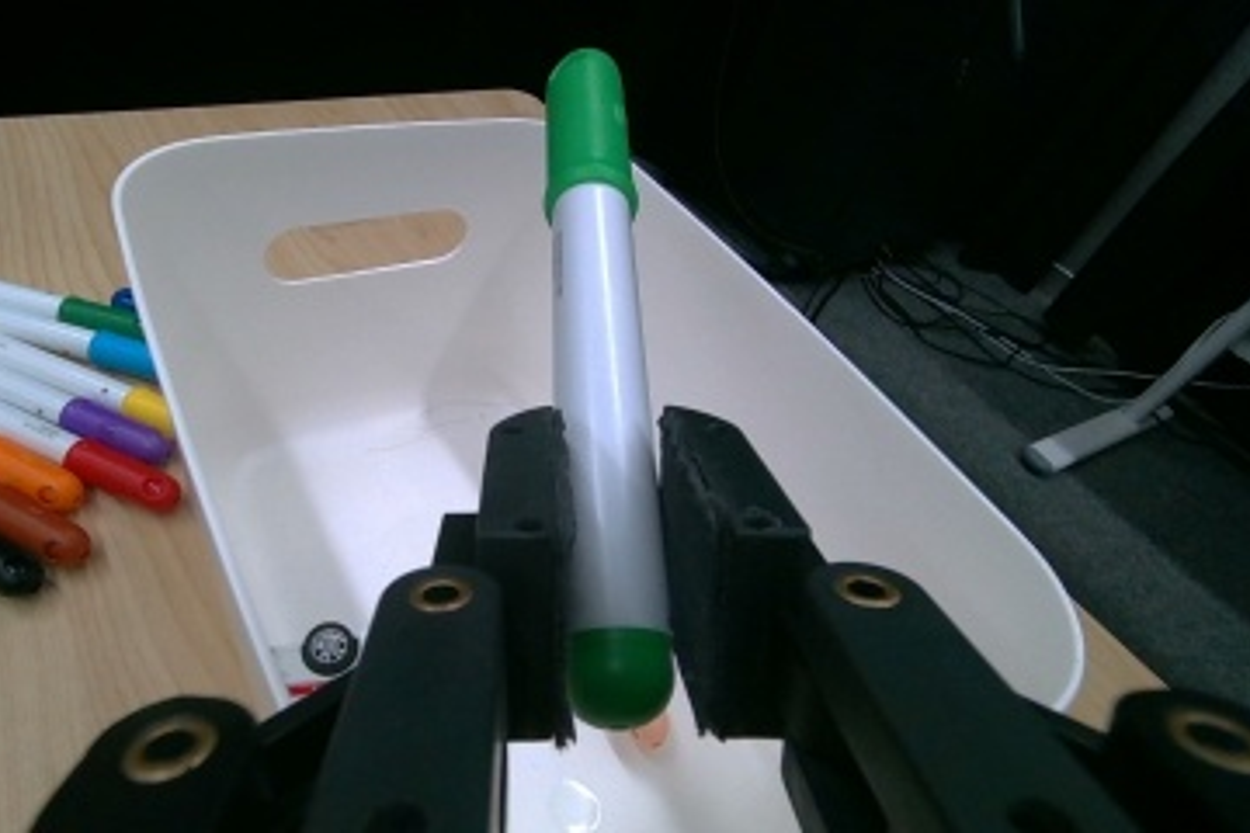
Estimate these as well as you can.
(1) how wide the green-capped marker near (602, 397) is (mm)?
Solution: Close to 14 millimeters.
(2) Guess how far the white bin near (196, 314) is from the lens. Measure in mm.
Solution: Roughly 269 millimeters.
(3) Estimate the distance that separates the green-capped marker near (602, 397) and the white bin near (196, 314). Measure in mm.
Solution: Roughly 213 millimeters in a straight line.
